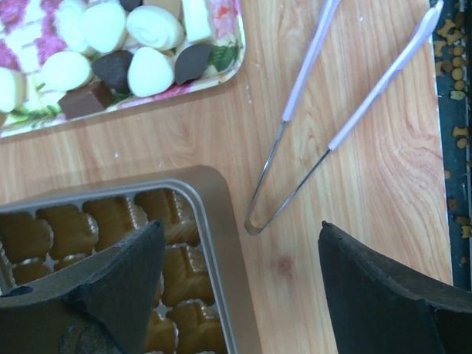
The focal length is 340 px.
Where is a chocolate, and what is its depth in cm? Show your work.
Position in the image: (85, 100)
Edges: (62, 109), (111, 91)
Size in the image = √((111 - 62)² + (109 - 91)²) = 52 px
True size ≈ 3.9 cm
Depth = focal length × true size / size in the image = 340 × 3.9 / 52 = 25.5 cm
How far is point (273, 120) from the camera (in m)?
0.235
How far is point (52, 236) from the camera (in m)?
0.257
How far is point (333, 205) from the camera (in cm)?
23.9
